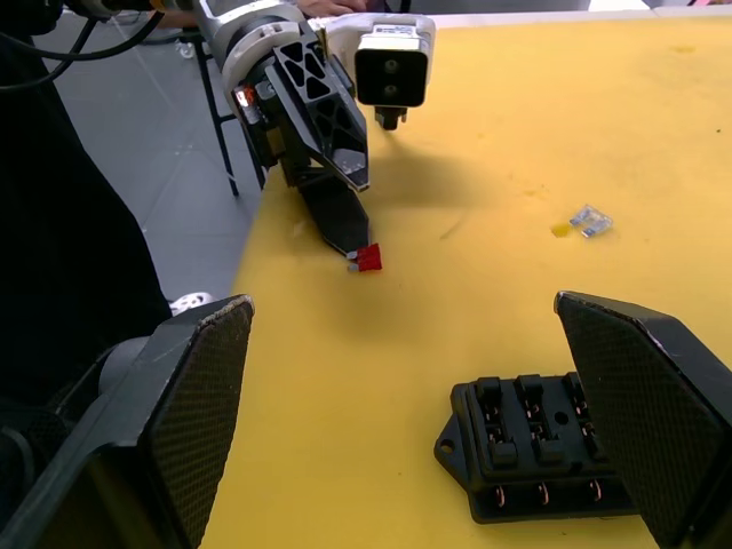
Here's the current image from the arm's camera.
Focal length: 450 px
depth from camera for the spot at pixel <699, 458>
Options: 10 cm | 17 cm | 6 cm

6 cm

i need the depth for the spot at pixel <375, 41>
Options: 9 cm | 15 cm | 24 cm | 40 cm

24 cm

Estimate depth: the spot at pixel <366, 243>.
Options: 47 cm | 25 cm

25 cm

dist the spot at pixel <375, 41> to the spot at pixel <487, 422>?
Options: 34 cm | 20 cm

20 cm

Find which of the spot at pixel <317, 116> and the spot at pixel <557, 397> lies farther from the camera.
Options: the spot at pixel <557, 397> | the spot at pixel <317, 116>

the spot at pixel <317, 116>

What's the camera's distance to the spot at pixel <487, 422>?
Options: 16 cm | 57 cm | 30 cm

16 cm

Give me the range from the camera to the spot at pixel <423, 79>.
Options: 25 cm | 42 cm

25 cm

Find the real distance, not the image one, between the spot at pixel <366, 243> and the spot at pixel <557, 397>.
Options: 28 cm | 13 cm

13 cm

